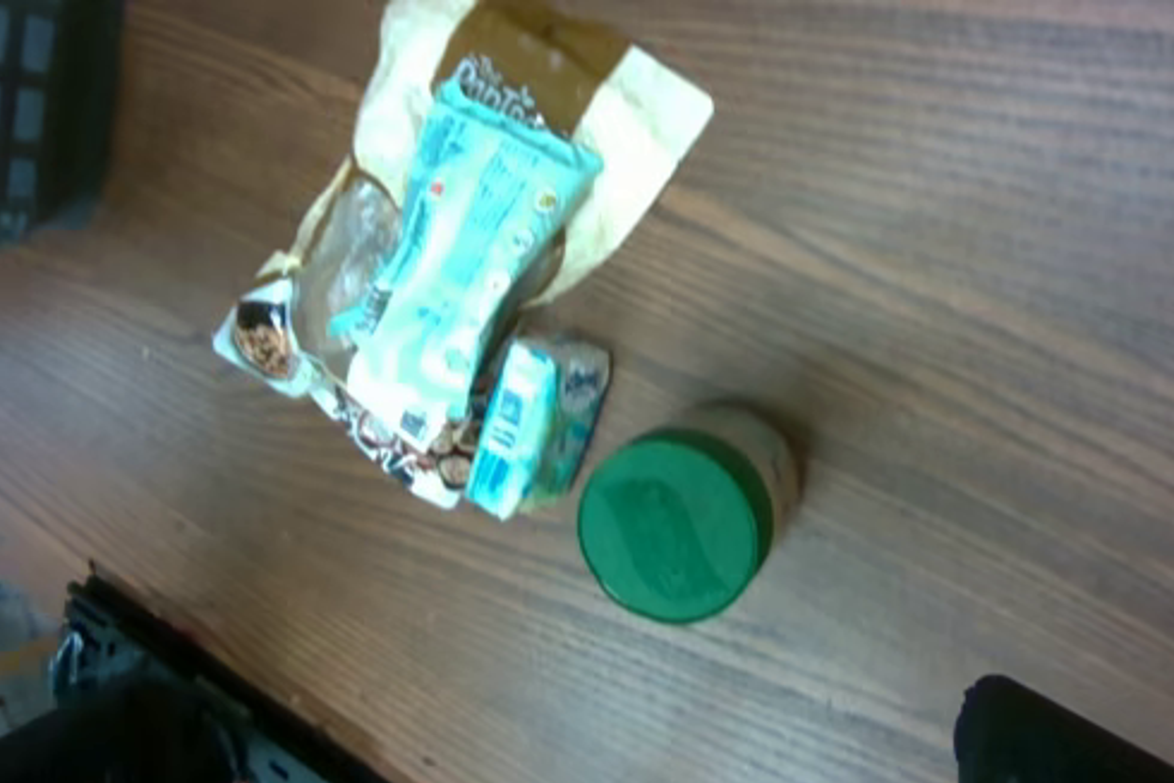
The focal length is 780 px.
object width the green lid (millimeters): 68
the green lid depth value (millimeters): 262
